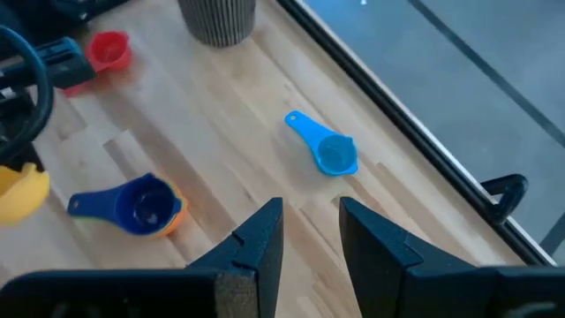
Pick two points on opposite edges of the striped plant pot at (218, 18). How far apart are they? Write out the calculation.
True size ~ 11.5 cm
Edge pixels: (186, 23), (253, 23)
Apparent size = 253 - 186 = 67 px
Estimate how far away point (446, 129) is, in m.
1.518
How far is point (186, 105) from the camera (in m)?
0.479
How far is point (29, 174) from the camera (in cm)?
25.9
